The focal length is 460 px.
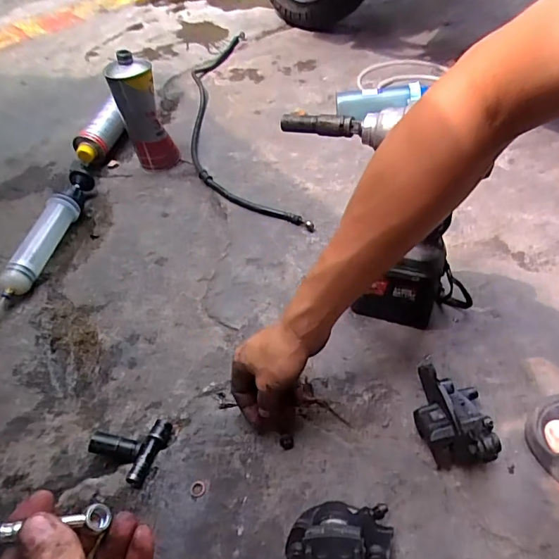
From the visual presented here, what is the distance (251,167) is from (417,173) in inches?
22.92

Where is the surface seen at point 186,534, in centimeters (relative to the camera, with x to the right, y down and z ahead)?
(-9.5, 26.0, 46.8)

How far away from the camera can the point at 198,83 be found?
107.5 centimetres

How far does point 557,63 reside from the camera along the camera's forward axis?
9.70 inches

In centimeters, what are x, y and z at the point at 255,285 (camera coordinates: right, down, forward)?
(-3.5, 0.9, 68.2)

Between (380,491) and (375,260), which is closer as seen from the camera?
(375,260)

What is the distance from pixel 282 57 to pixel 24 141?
24.86 inches

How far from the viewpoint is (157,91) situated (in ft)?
3.597

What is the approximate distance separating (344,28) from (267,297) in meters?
0.947

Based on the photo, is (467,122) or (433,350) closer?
(467,122)

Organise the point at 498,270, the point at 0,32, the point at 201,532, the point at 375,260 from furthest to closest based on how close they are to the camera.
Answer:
the point at 0,32 → the point at 498,270 → the point at 201,532 → the point at 375,260

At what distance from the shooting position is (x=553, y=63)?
0.817 feet

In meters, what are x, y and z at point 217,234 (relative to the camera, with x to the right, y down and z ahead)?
(-0.103, -0.075, 0.766)

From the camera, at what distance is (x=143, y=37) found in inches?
49.30

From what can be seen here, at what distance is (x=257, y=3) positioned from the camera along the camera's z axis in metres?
1.311

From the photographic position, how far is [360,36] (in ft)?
3.959

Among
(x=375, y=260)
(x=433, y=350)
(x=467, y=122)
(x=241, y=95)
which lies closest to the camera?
(x=467, y=122)

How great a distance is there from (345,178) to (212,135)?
0.998ft

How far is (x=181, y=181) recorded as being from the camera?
870mm

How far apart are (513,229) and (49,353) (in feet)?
2.329

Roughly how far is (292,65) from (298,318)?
2.980 ft

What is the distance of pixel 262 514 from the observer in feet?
1.551

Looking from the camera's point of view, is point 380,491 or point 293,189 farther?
point 293,189
